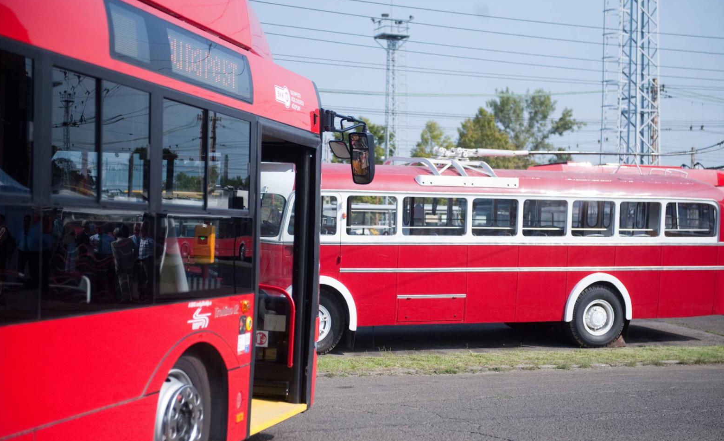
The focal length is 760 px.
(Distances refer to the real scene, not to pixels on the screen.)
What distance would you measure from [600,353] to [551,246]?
73.6 inches

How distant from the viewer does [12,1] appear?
3233 millimetres

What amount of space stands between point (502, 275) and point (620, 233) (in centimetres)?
232

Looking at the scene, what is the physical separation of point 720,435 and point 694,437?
34cm

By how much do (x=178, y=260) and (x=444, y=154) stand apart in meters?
9.49

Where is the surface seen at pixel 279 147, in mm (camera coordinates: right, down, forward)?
(-698, -619, 6463)

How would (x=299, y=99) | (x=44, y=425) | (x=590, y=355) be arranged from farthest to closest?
(x=590, y=355) → (x=299, y=99) → (x=44, y=425)

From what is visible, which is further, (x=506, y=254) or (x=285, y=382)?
(x=506, y=254)

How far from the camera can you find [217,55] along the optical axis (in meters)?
4.91

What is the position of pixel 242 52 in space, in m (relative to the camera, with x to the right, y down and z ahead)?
(-0.84, -1.18, 5.34)

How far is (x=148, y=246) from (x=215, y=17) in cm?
175

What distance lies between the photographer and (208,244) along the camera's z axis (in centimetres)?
475

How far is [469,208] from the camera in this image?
39.2 ft

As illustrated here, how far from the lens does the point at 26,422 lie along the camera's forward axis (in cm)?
325

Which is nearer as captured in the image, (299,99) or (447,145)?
(299,99)

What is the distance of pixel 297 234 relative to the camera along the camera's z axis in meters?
6.33

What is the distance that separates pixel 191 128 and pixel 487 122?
188 feet

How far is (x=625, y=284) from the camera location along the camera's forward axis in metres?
12.7

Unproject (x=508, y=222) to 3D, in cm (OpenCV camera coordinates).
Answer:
(234, 3, 1215)

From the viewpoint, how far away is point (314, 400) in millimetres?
7707

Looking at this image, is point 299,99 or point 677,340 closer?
point 299,99

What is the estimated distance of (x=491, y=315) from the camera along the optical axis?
12.0 m

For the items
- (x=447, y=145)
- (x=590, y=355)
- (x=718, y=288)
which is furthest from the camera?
(x=447, y=145)
